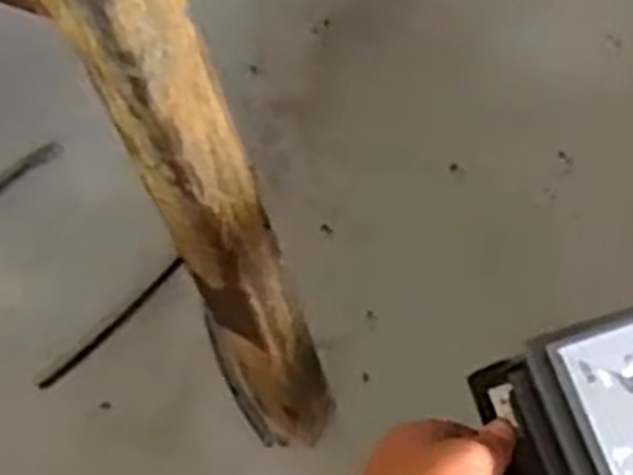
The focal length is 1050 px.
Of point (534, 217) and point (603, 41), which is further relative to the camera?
point (603, 41)

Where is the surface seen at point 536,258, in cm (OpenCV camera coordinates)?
(22.5, 2.2, 105.9)

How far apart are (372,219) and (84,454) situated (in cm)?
35.9

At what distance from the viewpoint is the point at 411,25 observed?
1.281 m

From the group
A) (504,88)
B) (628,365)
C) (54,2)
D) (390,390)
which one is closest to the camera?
(628,365)

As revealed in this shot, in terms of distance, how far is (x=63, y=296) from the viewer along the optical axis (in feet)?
3.666

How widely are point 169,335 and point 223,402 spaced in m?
0.094

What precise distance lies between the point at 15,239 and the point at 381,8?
0.501m

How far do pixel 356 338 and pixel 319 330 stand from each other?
38mm

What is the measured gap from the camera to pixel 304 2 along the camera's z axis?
1.309 m

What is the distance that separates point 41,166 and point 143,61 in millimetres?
668

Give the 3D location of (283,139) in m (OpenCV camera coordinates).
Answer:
(-0.035, -0.111, 1.207)

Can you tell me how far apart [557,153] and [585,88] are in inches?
4.28

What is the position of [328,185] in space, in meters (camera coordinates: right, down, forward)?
(0.014, -0.057, 1.159)

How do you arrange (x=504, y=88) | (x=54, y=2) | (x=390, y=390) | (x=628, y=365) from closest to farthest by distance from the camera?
(x=628, y=365)
(x=54, y=2)
(x=390, y=390)
(x=504, y=88)

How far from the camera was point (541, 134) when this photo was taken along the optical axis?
1149mm

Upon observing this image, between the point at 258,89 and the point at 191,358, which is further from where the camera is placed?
the point at 258,89

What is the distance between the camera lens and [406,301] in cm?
106.6

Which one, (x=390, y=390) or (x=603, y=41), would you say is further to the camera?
(x=603, y=41)

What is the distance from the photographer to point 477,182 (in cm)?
112.4

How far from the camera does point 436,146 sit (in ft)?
3.851

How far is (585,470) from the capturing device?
465 mm

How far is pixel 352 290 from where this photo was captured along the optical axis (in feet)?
3.536
